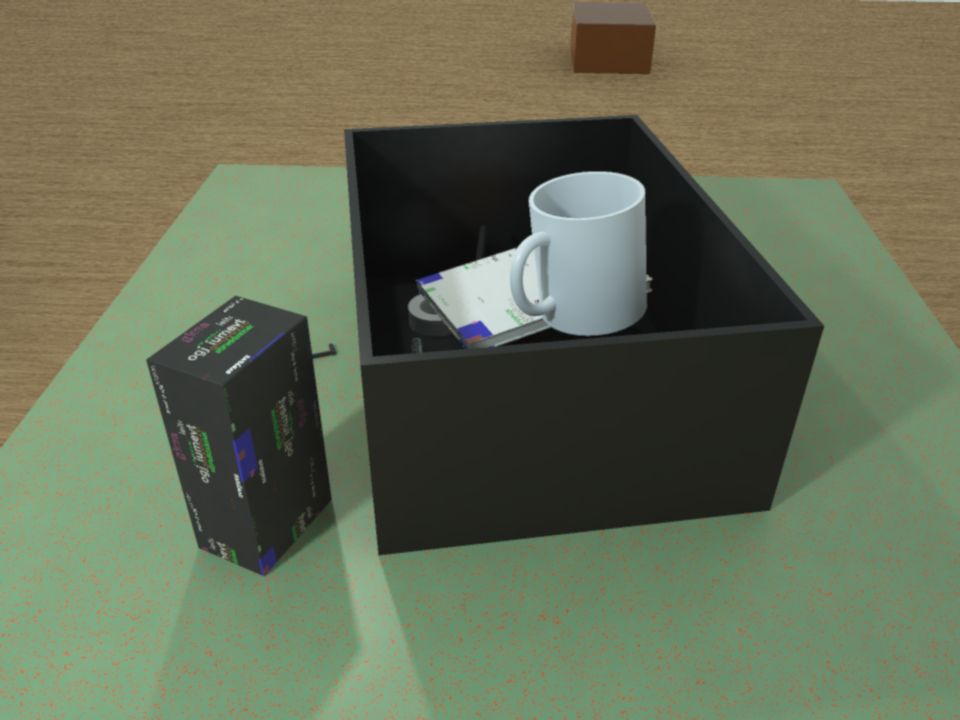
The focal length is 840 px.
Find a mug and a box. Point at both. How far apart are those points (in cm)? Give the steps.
Mug: at (586, 253), depth ≈ 61.1 cm
Box: at (245, 430), depth ≈ 52.2 cm
Offset in the image plane ≈ 25.5 cm
Depth offset = 61.1 - 52.2 = 8.9 cm
Straight-line distance = sqrt(offset in the image plane^2 + depth offset^2) = sqrt(25.5^2 + 8.9^2) = 27.0 cm
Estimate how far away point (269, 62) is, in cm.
376.7
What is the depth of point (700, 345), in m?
0.539
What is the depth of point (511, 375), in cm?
52.9
